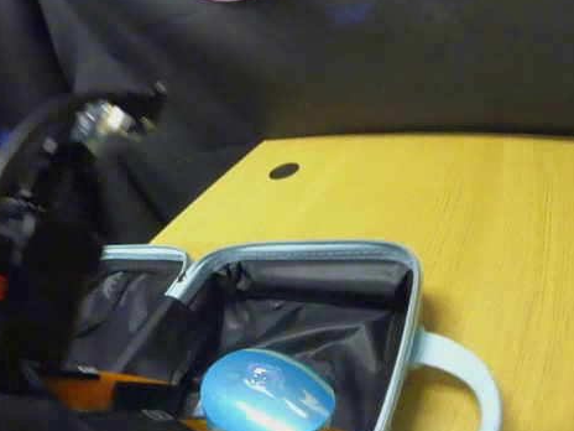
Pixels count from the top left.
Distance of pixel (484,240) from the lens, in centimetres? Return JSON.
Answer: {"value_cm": 40.2}
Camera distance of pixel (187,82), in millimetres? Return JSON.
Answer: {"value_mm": 764}
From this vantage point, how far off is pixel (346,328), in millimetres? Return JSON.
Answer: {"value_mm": 328}
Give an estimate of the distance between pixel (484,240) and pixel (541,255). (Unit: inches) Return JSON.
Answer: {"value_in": 2.7}
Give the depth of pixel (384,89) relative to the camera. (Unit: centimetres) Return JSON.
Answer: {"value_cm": 61.9}
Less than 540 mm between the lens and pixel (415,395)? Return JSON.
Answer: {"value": true}
